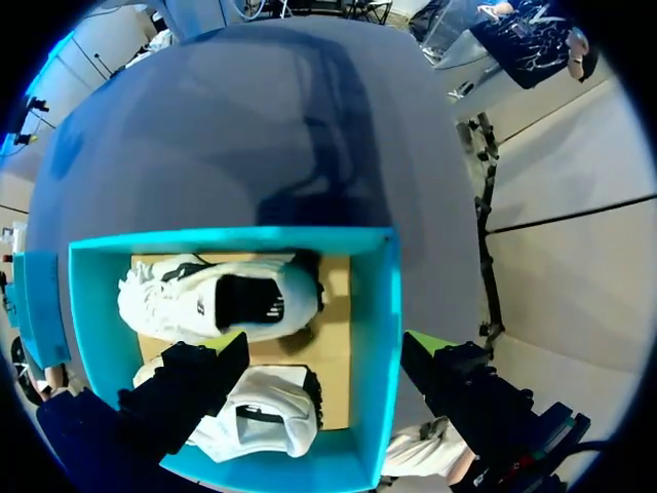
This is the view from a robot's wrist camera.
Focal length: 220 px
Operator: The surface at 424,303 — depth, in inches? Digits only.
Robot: 12
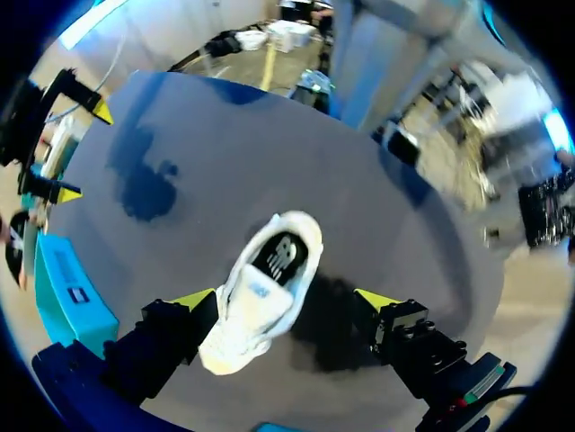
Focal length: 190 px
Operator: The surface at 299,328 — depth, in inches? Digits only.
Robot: 11
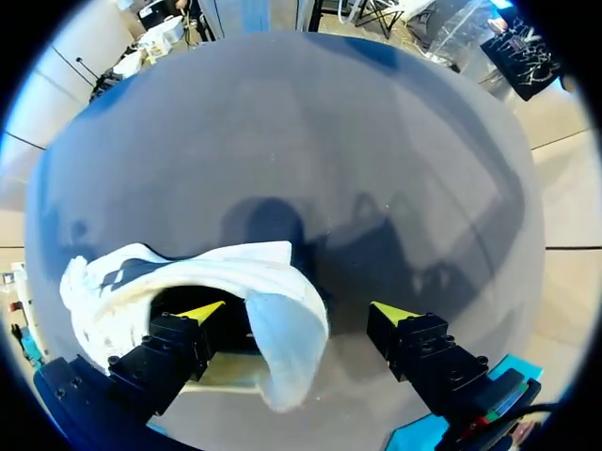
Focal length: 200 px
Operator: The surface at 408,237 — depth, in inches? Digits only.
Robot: 7
